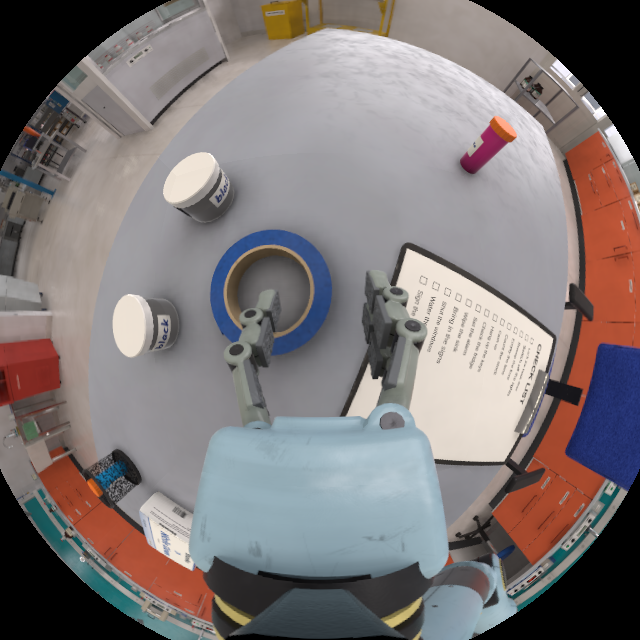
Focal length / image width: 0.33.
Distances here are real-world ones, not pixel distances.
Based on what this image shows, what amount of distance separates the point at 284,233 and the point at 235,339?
103mm

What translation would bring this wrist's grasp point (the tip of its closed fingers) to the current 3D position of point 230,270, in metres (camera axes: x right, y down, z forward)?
(-0.082, -0.034, 0.032)

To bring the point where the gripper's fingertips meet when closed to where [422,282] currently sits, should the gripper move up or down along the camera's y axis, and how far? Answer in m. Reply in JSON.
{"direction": "up", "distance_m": 0.027}

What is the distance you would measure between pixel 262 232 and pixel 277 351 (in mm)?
107

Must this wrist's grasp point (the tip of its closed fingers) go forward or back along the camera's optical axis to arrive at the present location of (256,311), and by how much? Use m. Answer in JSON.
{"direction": "back", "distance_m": 0.021}

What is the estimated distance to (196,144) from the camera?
0.200 meters

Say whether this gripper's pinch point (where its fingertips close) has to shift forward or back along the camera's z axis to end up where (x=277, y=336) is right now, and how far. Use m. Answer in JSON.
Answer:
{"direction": "forward", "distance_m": 0.032}

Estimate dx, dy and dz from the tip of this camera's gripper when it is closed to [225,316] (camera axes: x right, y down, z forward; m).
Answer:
(-0.086, 0.007, 0.033)

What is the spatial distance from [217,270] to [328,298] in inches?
4.16

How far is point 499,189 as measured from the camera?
18.9 centimetres

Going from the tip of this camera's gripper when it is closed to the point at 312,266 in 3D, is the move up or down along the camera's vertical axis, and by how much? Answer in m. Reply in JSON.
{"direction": "up", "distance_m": 0.034}

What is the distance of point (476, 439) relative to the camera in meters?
0.195

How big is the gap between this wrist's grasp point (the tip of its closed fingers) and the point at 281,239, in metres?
0.076

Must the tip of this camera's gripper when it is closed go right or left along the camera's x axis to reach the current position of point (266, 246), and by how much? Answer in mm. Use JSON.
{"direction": "left", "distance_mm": 48}

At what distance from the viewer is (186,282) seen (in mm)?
204

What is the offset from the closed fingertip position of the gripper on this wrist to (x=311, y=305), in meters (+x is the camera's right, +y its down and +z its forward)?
(-0.008, -0.001, 0.031)

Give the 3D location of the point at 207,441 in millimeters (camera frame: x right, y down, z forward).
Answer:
(-140, 151, 209)

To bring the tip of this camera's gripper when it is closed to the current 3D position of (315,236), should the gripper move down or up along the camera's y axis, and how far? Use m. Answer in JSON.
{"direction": "up", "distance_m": 0.072}

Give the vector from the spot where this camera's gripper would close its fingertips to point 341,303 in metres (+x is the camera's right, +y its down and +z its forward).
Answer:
(0.019, -0.005, 0.055)

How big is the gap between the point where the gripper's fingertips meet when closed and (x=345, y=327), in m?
0.062
